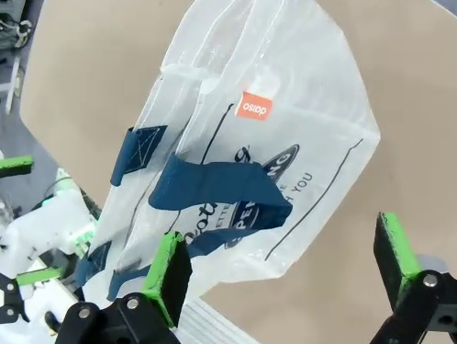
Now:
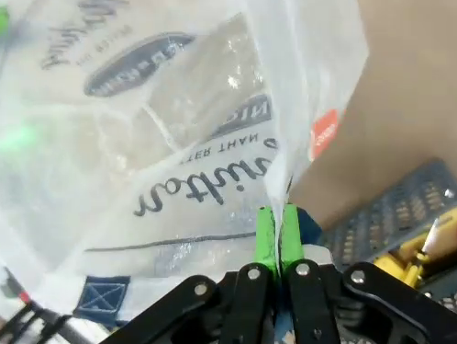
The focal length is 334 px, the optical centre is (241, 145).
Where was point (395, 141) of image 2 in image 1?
[422, 173]
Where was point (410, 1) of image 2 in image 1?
[404, 45]
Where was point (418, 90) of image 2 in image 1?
[431, 122]
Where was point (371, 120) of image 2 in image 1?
[396, 160]
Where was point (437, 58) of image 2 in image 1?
[440, 88]
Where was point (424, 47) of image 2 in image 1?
[426, 82]
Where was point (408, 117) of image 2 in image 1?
[428, 149]
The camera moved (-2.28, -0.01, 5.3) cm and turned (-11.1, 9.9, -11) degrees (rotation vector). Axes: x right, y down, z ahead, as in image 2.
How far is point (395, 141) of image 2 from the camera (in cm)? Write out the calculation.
Match in image 1: (422, 173)
Lens distortion: too large to triangulate
Estimated depth ≈ 35.9 cm
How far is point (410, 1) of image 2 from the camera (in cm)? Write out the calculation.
Match in image 1: (404, 45)
Lens distortion: too large to triangulate
Estimated depth ≈ 30.4 cm
